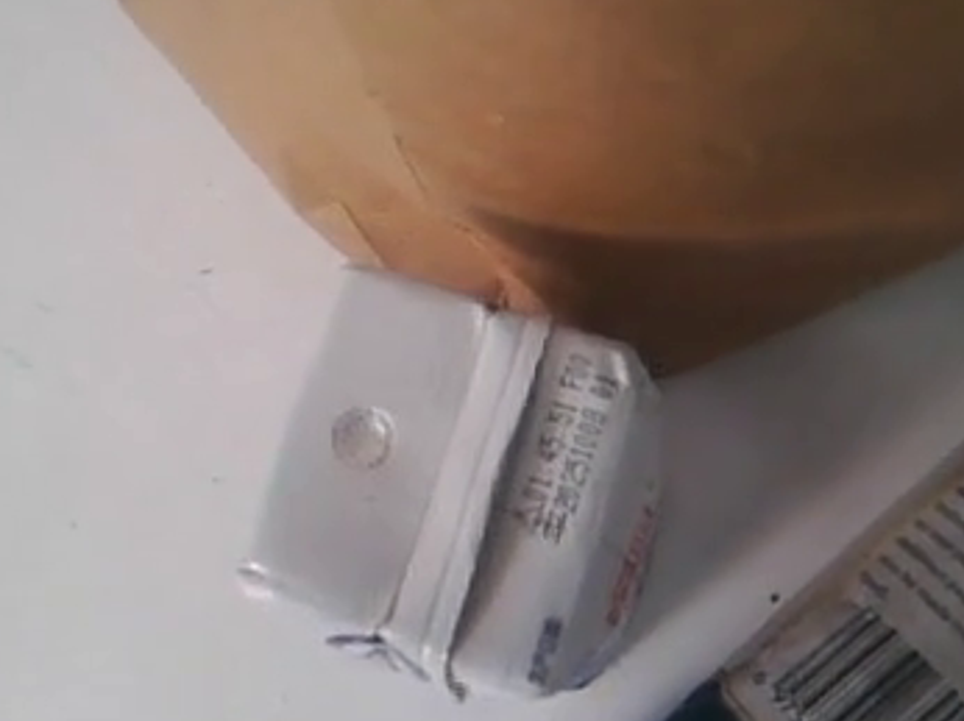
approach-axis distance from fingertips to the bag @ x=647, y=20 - 1.9 centimeters
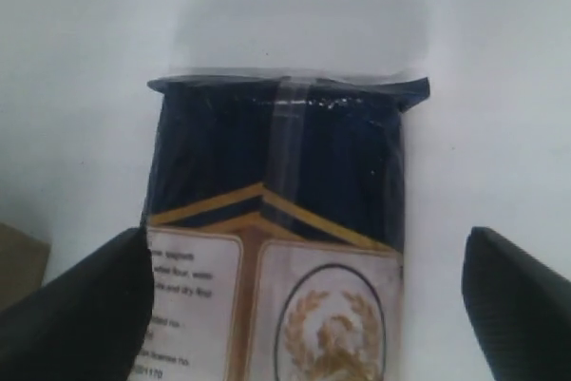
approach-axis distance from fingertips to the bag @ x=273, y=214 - 2.3 centimeters
